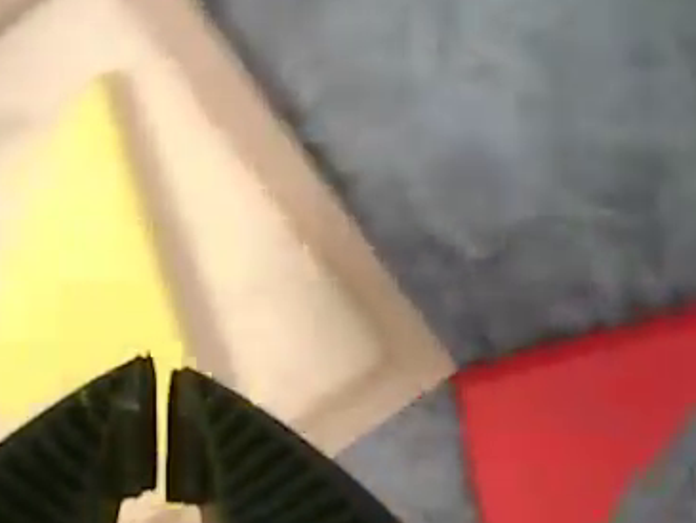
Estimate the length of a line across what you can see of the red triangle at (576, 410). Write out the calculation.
True span ≈ 3.9 cm
Edges: (509, 357), (646, 466)
Span in the image = sqrt((646 - 509)^2 + (466 - 357)^2) = 175 px
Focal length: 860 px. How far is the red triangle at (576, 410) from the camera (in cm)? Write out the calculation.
Depth = focal length * true span / span in the image = 860 * 3.9 / 175 = 19.2 cm
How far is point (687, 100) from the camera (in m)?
0.17
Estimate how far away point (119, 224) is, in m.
0.17
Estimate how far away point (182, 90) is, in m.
0.16
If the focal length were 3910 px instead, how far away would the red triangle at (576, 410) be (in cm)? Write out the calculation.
Depth = focal length * true span / span in the image = 3910 * 3.9 / 175 = 87.1 cm
